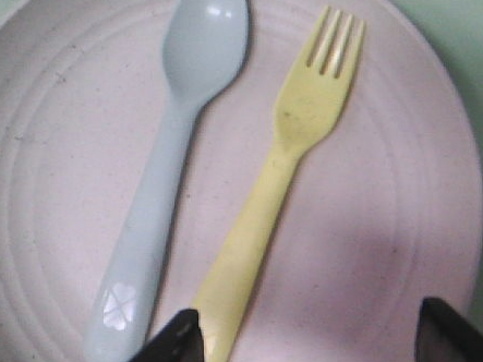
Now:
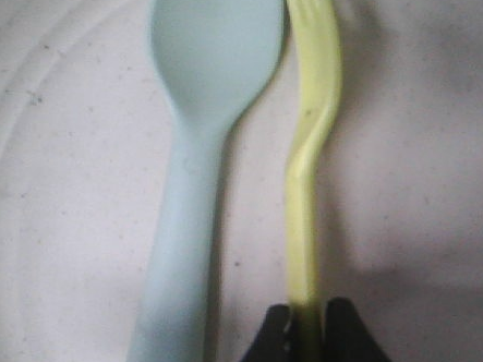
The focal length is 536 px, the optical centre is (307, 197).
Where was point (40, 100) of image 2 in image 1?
[65, 81]
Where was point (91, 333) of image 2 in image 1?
[83, 239]
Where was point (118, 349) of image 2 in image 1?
[101, 250]
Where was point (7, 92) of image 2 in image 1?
[43, 72]
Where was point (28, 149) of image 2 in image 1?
[52, 113]
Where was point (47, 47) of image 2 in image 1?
[74, 46]
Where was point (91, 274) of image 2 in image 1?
[87, 199]
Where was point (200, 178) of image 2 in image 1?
[170, 136]
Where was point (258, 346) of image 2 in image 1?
on the gripper
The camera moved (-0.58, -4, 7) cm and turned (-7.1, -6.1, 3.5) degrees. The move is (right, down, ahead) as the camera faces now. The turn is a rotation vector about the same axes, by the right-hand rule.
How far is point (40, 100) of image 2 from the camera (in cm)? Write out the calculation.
Same point in image 1: (65, 81)
Lens distortion: small
Without the rotation = (65, 81) rotated by (7.1, 6.1, -3.5) degrees = (116, 29)
Parallax in x = 116 - 40 = 76 px
Pixels from centre = 116 - 307 = -191 px
Depth = (focal length * move right - pixels from centre * move ahead) / parallax = (536 * (-0.58) - (-191) * 7) / 76 = (-310.88 - (-1337)) / 76 = 1026.12 / 76 = 13.5 cm
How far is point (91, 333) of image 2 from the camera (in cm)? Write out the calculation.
Same point in image 1: (83, 239)
Lens distortion: small
Without the rotation = (83, 239) rotated by (7.1, 6.1, -3.5) degrees = (149, 183)
Parallax in y = 183 - 333 = -150 px
Pixels from centre = 183 - 197 = -14 px
Depth = (focal length * move down - pixels from centre * move ahead) / parallax = (536 * (-4) - (-14) * 7) / (-150) = (-2144 - (-98)) / (-150) = -2046 / (-150) = 13.6 cm
